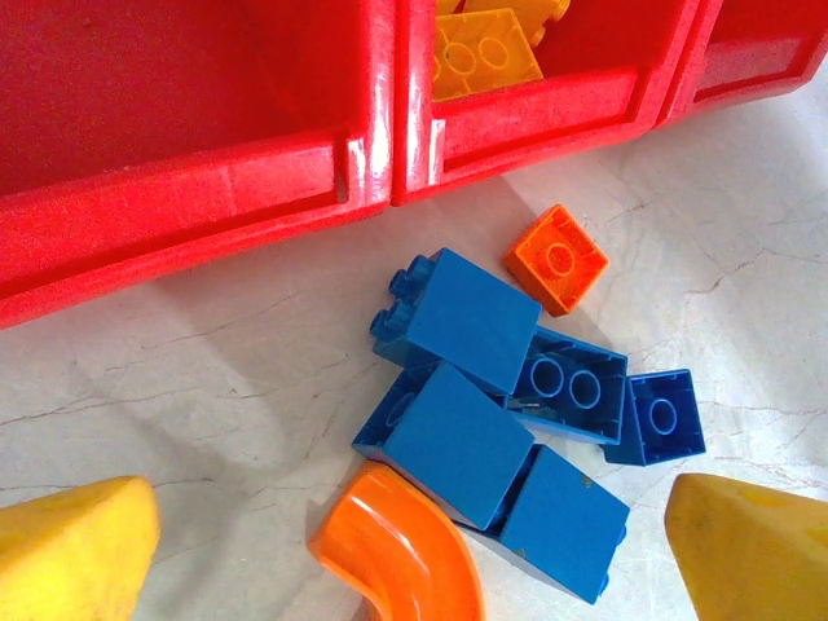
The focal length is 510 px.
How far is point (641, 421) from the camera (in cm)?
18.4
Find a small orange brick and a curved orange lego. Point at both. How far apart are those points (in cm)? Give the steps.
Small orange brick: pixel (556, 261), depth ≈ 20.0 cm
Curved orange lego: pixel (386, 540), depth ≈ 14.8 cm
Gap in the image plane ≈ 10.8 cm
Depth gap = 20.0 - 14.8 = 5.2 cm
Straight-line distance = √(gap in the image plane² + depth gap²) = √(10.8² + 5.2²) = 12.0 cm
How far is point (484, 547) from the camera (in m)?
0.173
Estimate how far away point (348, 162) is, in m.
0.135
